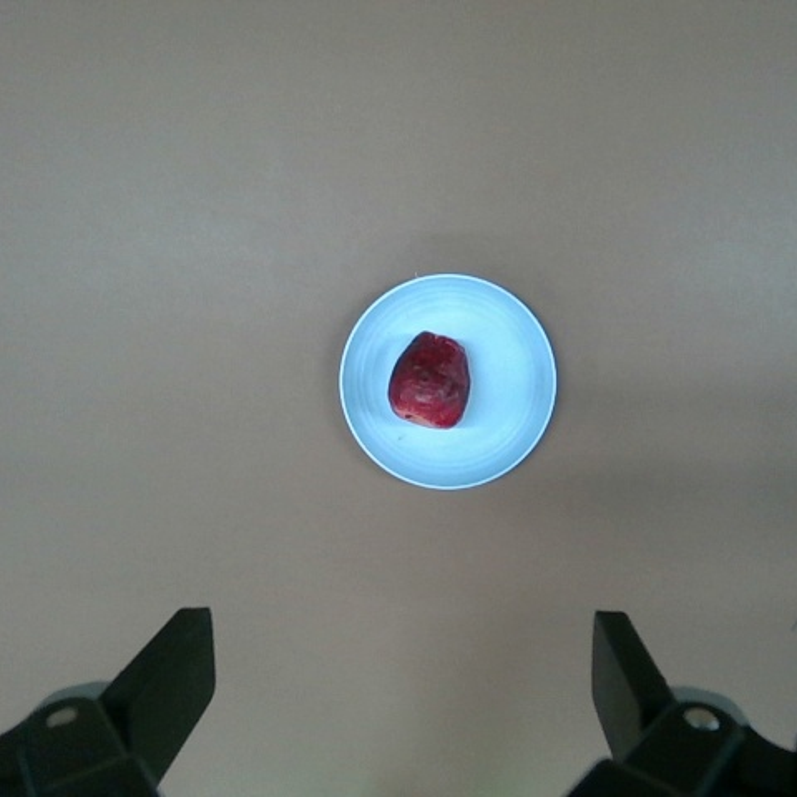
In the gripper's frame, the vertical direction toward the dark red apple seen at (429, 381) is up.
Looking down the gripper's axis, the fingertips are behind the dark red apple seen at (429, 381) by 37 cm.
